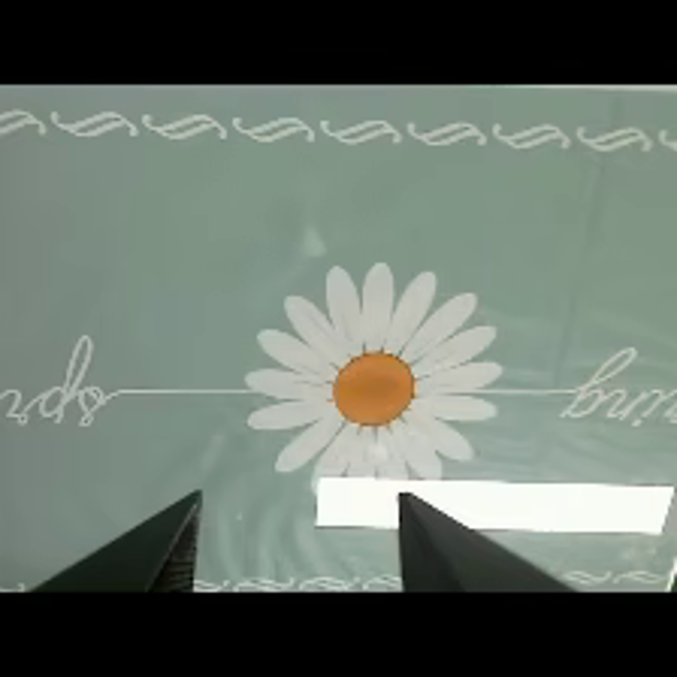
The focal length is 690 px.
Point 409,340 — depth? 0.324 m.
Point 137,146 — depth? 0.284 m.
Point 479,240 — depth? 0.308 m.
